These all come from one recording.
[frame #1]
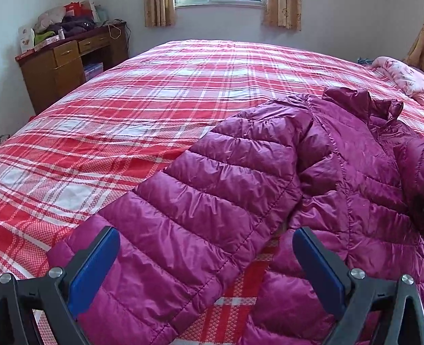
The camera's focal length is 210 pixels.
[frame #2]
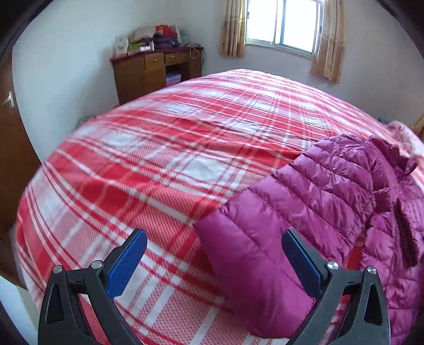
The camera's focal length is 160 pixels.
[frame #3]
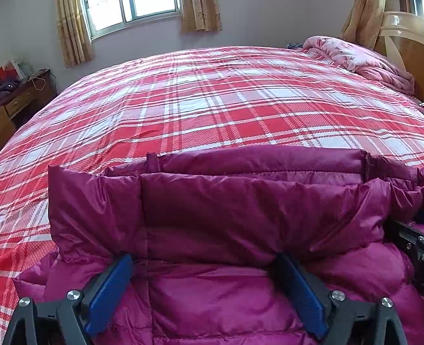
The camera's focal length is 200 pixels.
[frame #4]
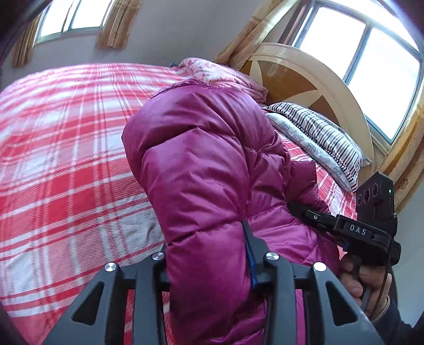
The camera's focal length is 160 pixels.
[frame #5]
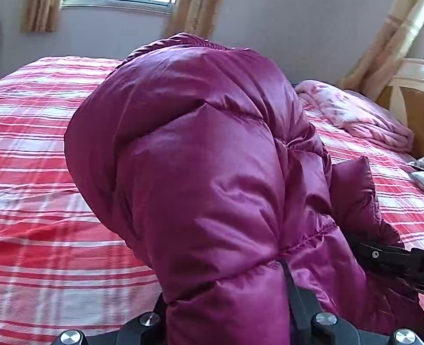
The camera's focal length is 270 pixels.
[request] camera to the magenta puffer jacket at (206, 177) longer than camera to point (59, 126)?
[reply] no
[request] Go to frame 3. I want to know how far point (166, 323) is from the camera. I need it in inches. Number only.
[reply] 2.9
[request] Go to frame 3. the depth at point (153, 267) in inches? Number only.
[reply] 3.8
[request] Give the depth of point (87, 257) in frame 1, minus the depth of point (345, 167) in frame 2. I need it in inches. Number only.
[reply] -4.6
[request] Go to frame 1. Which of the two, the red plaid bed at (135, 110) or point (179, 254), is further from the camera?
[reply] red plaid bed at (135, 110)
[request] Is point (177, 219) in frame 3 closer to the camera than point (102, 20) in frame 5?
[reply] yes
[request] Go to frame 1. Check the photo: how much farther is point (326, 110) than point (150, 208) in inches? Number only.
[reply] 4.4
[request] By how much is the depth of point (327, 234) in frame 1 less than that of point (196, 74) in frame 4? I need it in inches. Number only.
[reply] 27.0
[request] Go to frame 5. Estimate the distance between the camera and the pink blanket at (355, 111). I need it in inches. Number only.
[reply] 41.9
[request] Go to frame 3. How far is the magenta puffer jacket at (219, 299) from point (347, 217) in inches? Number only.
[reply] 3.2
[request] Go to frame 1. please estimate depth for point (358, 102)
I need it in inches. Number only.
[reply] 12.9
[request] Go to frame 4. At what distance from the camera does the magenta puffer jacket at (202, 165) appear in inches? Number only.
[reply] 3.8
